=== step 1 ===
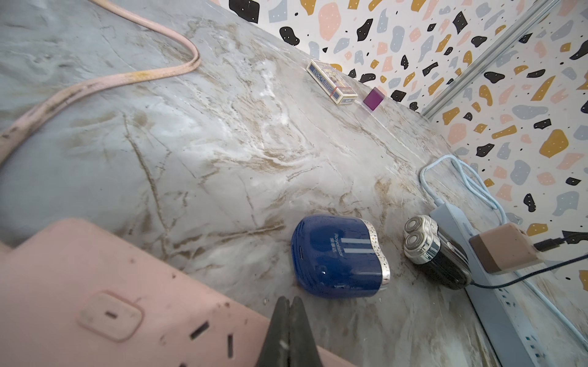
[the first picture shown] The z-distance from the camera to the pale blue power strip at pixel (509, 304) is two hundred eighteen millimetres.
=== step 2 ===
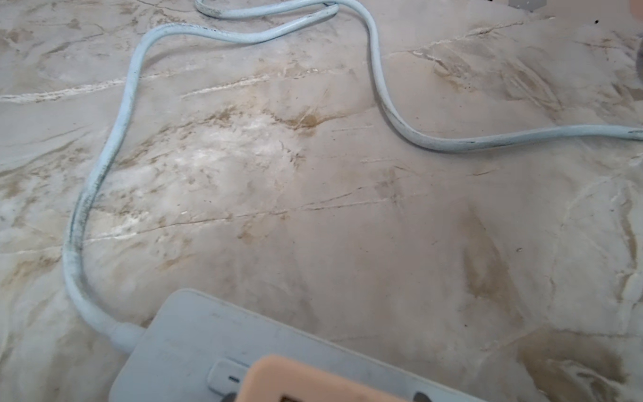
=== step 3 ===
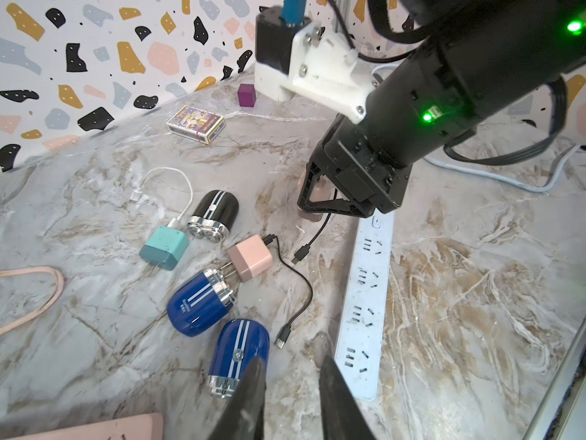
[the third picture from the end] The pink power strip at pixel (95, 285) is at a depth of seventy millimetres.
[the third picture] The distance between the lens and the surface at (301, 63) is one hundred seventy-eight millimetres.
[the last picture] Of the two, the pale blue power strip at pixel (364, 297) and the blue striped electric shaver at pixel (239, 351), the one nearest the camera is the blue striped electric shaver.
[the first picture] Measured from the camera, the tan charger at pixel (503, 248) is two hundred twenty-two millimetres away.
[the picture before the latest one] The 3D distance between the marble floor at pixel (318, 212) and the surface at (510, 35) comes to two hundred eighty-three millimetres.
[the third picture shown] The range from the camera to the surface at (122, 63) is four hundred sixty-seven millimetres.
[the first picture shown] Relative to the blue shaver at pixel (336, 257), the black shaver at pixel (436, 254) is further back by sixty-eight millimetres.
